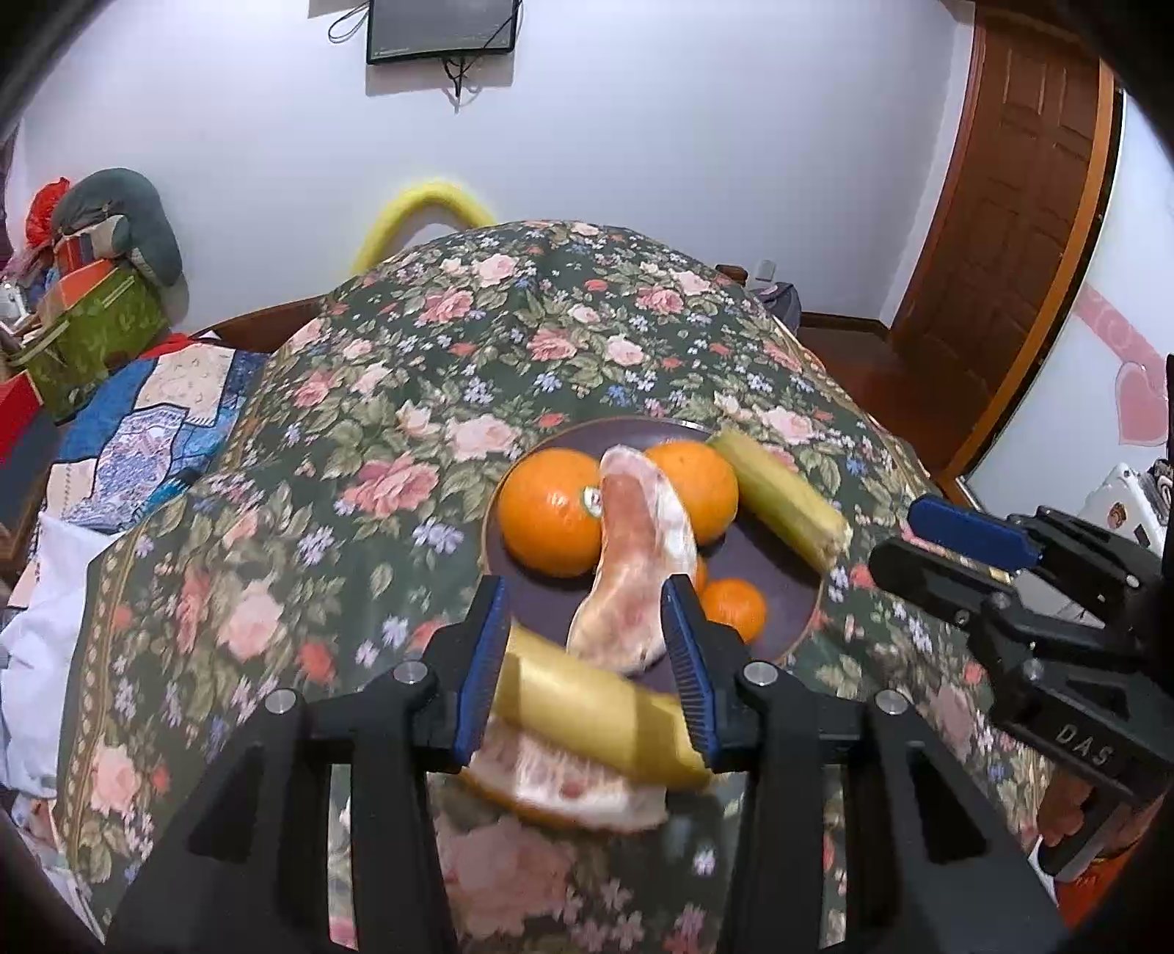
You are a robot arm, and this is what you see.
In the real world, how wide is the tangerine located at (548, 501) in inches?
approximately 1.9 inches
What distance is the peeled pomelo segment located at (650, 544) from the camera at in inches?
approximately 7.6 inches
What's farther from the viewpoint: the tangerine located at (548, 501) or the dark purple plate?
the dark purple plate
